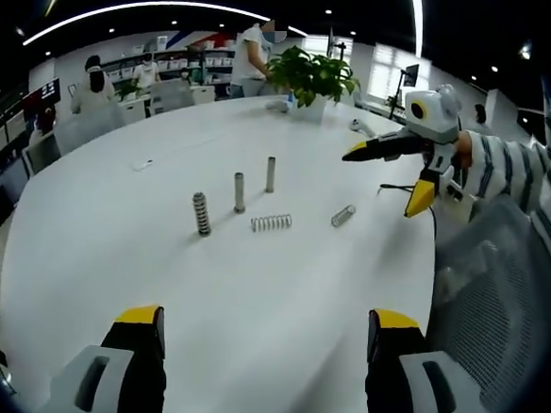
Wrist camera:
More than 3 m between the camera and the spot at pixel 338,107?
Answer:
no
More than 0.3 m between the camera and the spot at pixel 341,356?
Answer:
no
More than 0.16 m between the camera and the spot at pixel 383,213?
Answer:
yes
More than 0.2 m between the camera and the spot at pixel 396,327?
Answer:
no
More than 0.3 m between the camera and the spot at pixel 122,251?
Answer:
no
